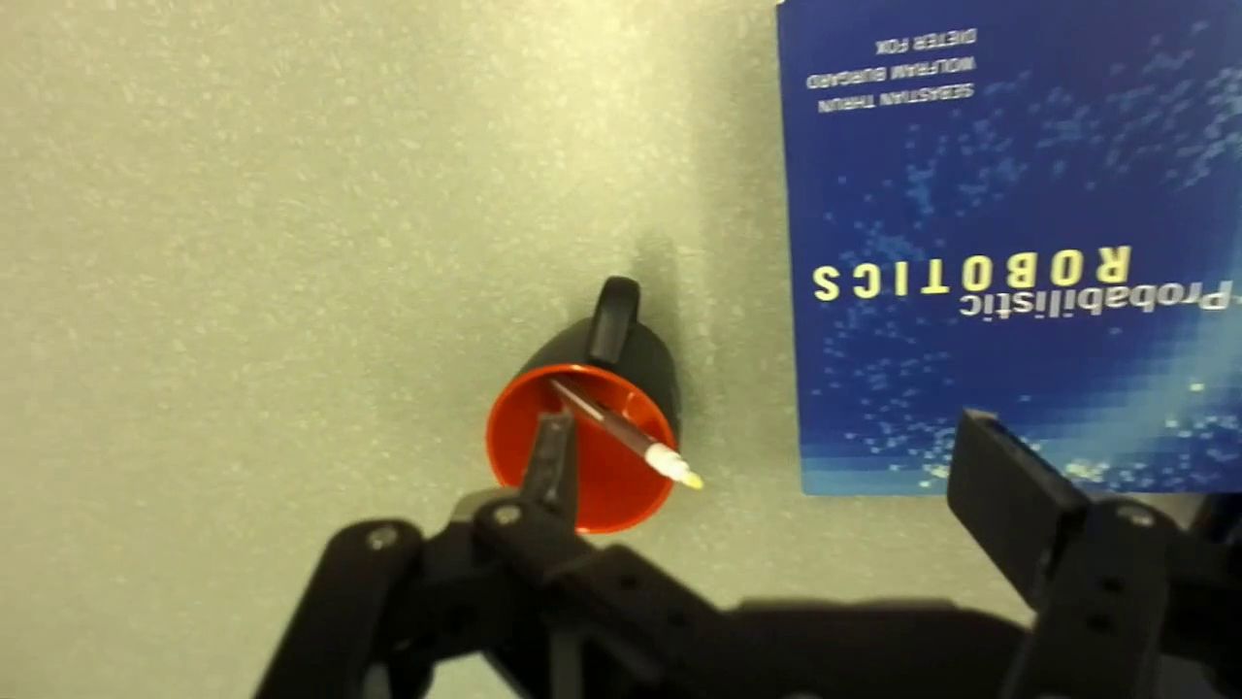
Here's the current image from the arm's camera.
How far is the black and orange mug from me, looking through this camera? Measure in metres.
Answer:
0.309 m
